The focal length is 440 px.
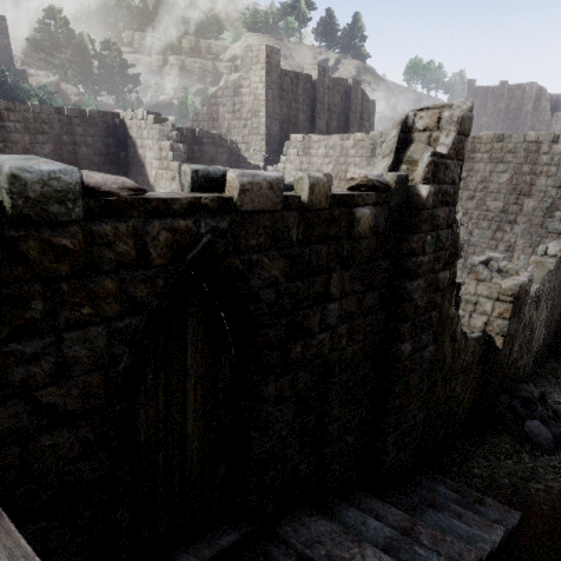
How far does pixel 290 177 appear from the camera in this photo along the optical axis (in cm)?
2924

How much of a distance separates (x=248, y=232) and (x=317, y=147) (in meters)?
24.0

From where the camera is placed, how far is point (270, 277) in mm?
5065

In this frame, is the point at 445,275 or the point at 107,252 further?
the point at 445,275

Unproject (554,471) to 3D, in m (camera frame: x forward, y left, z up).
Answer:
(10.12, -6.89, -4.76)

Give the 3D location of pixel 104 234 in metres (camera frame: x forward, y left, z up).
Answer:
(3.59, 1.35, 0.34)

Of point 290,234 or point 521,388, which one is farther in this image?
point 521,388

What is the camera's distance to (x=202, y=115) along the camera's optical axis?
34.6m

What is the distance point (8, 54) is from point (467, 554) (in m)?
49.6

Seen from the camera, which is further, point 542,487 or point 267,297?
point 542,487

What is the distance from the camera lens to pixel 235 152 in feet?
95.8

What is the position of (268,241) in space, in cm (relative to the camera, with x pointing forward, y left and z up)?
(492, 11, 41)

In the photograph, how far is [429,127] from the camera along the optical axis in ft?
25.1

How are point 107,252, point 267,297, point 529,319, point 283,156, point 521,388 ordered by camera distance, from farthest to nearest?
1. point 283,156
2. point 529,319
3. point 521,388
4. point 267,297
5. point 107,252

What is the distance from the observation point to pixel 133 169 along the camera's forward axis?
23817mm

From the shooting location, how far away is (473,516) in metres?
7.62

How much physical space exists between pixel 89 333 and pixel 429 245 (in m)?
5.37

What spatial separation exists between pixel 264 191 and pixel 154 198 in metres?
1.18

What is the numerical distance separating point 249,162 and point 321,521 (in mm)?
26501

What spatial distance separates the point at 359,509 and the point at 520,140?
60.1ft

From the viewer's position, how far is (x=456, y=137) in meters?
7.09

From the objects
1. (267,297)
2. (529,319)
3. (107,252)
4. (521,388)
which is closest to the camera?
(107,252)

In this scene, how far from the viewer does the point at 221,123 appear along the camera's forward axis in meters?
33.4
